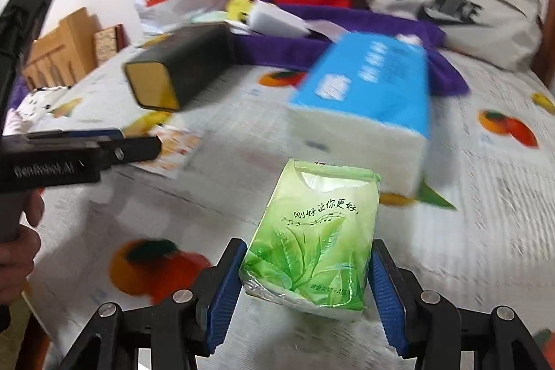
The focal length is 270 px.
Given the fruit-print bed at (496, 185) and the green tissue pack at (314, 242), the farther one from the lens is the fruit-print bed.
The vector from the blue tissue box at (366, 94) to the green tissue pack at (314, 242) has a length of 0.10 meters.
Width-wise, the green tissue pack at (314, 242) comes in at 0.05 meters.
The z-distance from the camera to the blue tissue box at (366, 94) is 0.16 meters.
